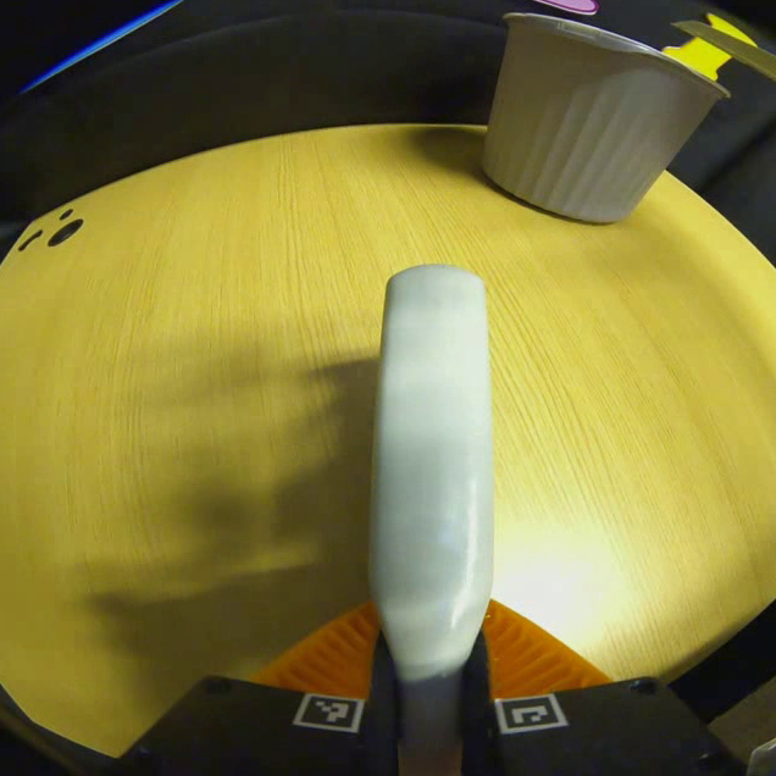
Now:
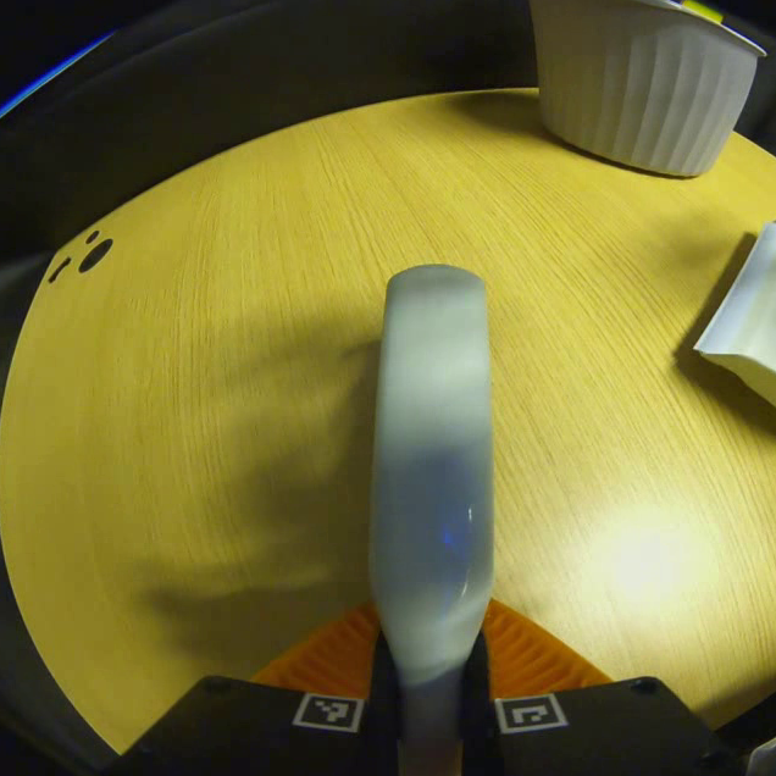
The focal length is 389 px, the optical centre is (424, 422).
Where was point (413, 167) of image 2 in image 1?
[352, 193]
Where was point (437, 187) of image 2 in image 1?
[368, 215]
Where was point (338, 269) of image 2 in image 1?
[268, 279]
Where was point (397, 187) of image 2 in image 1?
[333, 210]
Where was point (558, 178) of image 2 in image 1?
[476, 217]
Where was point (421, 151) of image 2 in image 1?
[363, 179]
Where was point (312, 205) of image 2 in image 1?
[258, 217]
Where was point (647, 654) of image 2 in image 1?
hidden
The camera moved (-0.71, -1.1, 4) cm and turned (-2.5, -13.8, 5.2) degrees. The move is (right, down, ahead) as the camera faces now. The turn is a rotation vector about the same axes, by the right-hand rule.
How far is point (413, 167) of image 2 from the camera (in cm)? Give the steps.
In image 1: (352, 193)
Lens distortion: too large to triangulate
Depth ≈ 24.7 cm
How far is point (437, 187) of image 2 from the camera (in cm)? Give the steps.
In image 1: (368, 215)
Lens distortion: too large to triangulate
Depth ≈ 23.5 cm
